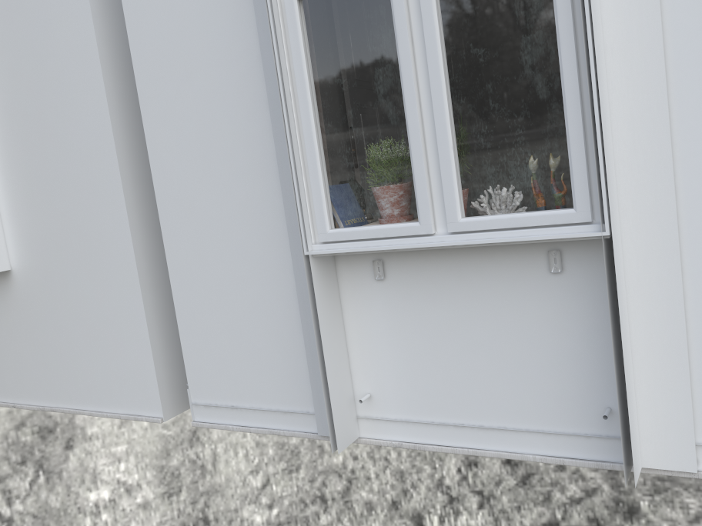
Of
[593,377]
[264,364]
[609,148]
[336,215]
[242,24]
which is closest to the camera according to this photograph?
[609,148]

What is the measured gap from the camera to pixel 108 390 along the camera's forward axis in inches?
140

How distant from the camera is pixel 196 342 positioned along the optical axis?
3170mm

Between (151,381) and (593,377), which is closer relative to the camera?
(593,377)

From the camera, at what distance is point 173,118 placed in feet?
9.79

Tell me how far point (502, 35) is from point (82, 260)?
7.82 feet

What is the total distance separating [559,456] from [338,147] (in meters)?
1.34

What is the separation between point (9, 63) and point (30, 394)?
1830 mm

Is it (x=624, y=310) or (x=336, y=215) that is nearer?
(x=624, y=310)

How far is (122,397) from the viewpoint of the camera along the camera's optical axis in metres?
3.51

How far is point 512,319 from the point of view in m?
2.39

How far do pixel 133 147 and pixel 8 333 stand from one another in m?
1.46

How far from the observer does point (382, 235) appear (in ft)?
7.95

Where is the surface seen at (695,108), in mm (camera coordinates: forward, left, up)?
(1987, -1003, 452)

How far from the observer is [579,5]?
198 centimetres

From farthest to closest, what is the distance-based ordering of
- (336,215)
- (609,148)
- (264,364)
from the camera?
(264,364)
(336,215)
(609,148)

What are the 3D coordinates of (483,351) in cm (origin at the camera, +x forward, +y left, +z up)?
(247, -47, -32)

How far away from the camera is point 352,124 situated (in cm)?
243

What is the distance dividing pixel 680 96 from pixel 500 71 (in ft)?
1.72

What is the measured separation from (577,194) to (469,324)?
0.65 meters

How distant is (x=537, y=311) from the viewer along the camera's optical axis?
2.34m

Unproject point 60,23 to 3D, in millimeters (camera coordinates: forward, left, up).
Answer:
(3223, 1384, 1142)

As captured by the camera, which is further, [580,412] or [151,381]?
[151,381]
